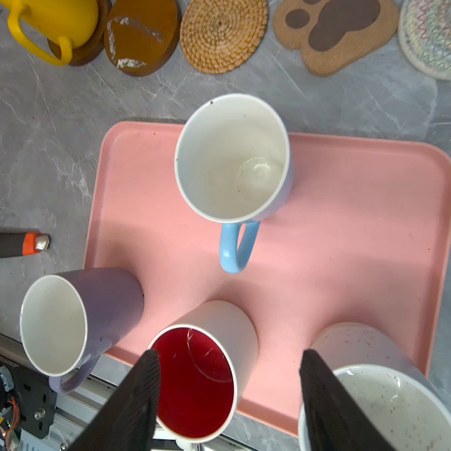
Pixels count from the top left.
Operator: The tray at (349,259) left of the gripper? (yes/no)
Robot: no
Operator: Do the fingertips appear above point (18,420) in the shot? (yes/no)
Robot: yes
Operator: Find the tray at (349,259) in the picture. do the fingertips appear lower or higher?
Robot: lower
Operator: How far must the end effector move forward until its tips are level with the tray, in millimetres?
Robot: 137 millimeters
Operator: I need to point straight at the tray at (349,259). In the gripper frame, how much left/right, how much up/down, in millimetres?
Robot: 112 millimeters to the right and 54 millimeters down
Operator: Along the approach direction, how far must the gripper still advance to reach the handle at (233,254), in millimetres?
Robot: 88 millimeters
